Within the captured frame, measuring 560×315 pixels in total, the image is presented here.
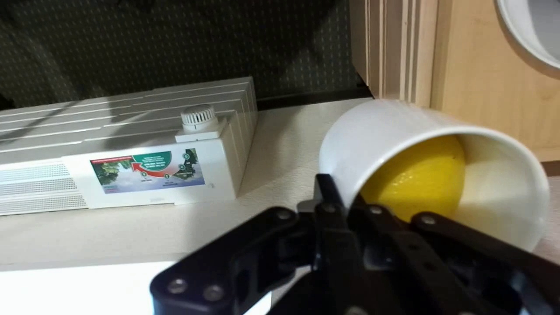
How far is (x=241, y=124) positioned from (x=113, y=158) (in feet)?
0.912

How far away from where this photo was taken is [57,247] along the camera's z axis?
1.867 feet

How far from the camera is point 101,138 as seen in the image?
0.650 m

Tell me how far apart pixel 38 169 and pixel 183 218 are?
29.4 cm

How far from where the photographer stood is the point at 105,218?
0.627 m

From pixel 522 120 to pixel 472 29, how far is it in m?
0.133

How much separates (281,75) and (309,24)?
18.8cm

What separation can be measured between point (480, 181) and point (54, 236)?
2.258ft

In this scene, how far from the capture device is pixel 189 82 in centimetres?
115.8

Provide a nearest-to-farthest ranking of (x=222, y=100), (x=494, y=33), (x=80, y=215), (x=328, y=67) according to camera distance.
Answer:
(x=494, y=33) → (x=80, y=215) → (x=222, y=100) → (x=328, y=67)

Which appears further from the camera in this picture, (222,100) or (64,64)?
(64,64)

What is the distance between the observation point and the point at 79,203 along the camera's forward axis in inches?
25.42

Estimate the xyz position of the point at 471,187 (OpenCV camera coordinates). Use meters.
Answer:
(0.115, 0.017, 0.193)

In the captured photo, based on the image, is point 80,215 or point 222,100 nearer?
point 80,215

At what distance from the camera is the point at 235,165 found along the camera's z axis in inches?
25.37

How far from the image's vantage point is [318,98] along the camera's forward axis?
3.550ft

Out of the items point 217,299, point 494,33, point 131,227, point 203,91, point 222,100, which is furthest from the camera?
point 203,91

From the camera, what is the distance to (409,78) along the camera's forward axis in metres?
0.426

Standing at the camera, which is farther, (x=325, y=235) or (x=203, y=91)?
(x=203, y=91)

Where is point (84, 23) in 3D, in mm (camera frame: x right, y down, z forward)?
(-658, -458, 1081)

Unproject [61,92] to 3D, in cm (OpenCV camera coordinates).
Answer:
(-82.2, -25.4, 121.2)

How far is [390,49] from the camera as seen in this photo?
513 mm

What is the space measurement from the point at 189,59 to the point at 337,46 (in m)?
0.510
